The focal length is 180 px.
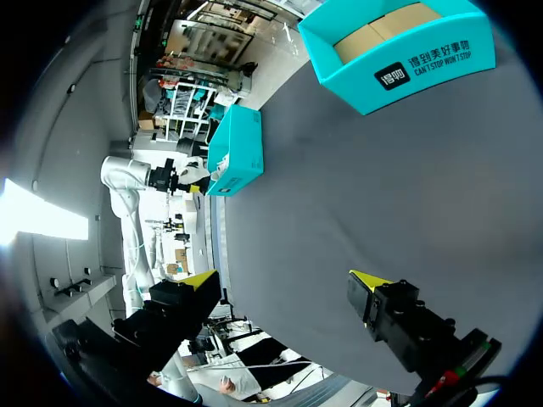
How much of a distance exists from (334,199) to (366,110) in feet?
0.695

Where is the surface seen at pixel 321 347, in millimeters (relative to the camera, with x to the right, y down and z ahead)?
(103, 395, 387)

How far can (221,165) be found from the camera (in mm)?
750

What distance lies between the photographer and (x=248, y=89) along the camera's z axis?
2.763 metres

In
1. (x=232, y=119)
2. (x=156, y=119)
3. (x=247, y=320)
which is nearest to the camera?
(x=232, y=119)

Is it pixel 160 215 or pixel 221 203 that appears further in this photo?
pixel 160 215

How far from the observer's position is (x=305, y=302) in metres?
0.454

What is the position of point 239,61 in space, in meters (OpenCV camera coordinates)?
(-1.207, -3.924, 3.427)

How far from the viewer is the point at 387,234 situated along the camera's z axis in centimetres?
28.8

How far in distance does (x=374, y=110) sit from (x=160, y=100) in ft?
12.710

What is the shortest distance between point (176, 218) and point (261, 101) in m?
3.203

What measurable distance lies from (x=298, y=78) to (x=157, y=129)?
5.272m

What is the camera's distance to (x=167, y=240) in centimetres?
377.3

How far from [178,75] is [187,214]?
255.2 cm

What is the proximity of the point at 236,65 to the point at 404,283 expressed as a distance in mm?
5054

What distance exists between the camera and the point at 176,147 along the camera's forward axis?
157.54 inches

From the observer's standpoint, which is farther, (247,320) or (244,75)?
(244,75)

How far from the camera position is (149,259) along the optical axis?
1.281 m

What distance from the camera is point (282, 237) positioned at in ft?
1.788

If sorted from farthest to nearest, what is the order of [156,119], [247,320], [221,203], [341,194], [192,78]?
[156,119] → [192,78] → [247,320] → [221,203] → [341,194]

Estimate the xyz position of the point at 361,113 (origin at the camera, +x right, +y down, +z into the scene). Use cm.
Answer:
(16.1, -20.1, 31.1)

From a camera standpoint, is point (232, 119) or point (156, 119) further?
point (156, 119)

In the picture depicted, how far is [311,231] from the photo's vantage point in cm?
44.8
